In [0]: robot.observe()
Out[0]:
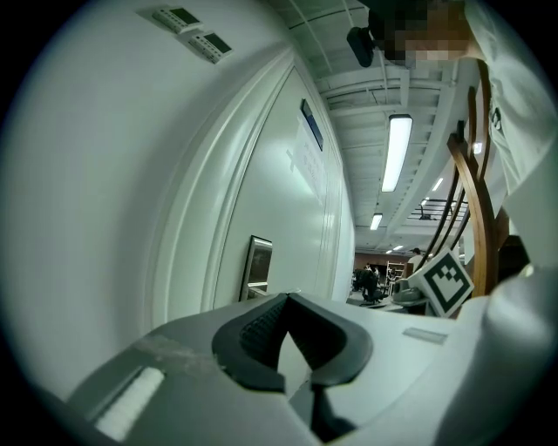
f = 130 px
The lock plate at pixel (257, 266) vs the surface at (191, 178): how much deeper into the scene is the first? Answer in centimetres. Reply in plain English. Around 13.7 centimeters, I think.
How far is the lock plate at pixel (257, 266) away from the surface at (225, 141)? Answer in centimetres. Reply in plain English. Straight line: 25.1 centimeters.
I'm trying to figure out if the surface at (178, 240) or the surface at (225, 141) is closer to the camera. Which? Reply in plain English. It looks like the surface at (178, 240) is nearer.
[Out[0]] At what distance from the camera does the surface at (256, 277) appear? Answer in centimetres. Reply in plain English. About 27.5 centimeters from the camera.
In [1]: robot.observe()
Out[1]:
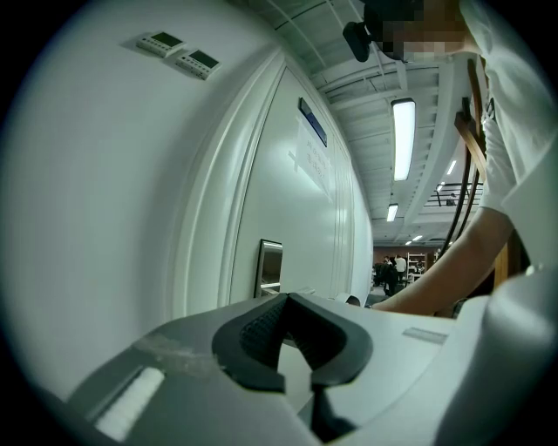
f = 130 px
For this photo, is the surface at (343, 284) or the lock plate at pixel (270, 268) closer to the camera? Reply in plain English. The lock plate at pixel (270, 268) is nearer.
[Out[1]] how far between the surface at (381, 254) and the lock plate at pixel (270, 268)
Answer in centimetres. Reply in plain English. Roughly 520.6 centimeters.
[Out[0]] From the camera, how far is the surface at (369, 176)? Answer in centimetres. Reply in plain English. That's 166.3 centimeters.
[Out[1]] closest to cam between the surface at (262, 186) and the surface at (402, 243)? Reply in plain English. It's the surface at (262, 186).
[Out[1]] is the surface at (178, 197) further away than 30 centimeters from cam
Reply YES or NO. NO.
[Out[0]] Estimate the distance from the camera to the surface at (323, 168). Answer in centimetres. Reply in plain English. I'd estimate 70.3 centimeters.
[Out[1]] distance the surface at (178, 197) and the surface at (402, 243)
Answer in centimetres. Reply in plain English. About 571.7 centimeters.
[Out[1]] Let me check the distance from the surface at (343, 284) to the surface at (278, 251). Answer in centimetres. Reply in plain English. It comes to 74.4 centimeters.
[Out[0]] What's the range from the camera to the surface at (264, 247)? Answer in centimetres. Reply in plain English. Roughly 30.1 centimeters.
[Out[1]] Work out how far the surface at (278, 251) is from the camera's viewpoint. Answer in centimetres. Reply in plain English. The depth is 31.8 centimeters.
